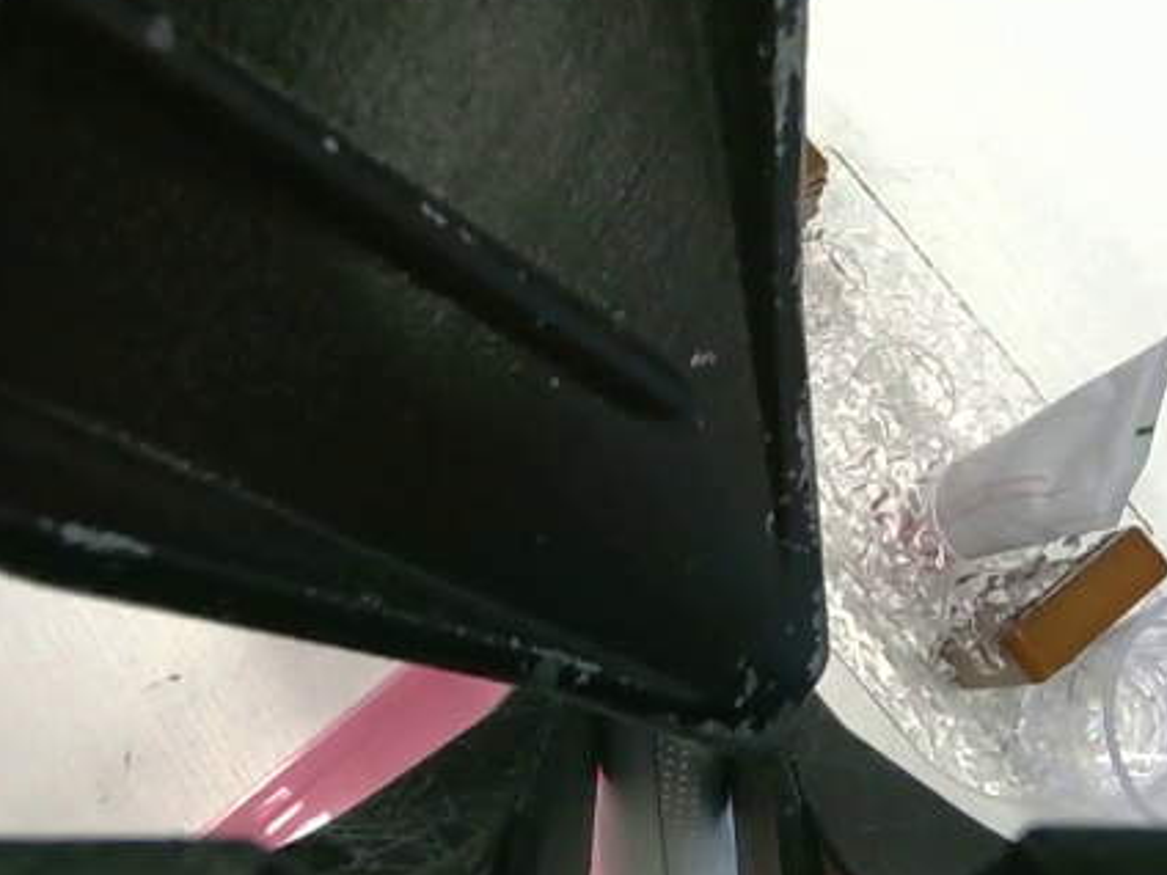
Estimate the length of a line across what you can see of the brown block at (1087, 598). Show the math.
Actual span ≈ 6.0 cm
Edges: (1011, 664), (1153, 543)
Span in pixels = √((1153 − 1011)² + (664 − 543)²) = 187 px
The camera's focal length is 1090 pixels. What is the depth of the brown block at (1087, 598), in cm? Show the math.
Distance from the camera = focal length × actual span / span in pixels = 1090 × 6.0 / 187 = 35.0 cm
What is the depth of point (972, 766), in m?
0.403
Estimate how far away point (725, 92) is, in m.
0.071
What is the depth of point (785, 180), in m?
0.074
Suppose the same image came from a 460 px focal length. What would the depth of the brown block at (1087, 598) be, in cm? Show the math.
Distance from the camera = focal length × actual span / span in pixels = 460 × 6.0 / 187 = 14.8 cm
